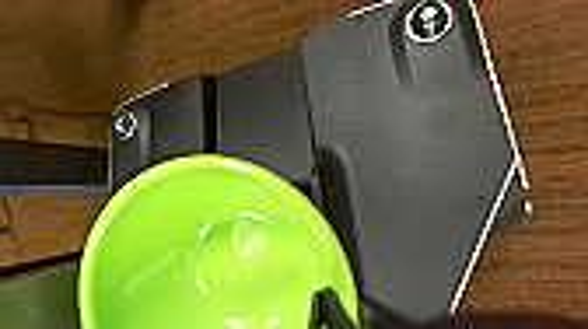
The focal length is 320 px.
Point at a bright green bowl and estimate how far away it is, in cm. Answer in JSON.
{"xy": [215, 250], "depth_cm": 16.8}
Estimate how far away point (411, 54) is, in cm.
41.0
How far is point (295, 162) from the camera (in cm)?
47.6
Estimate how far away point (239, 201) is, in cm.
15.9
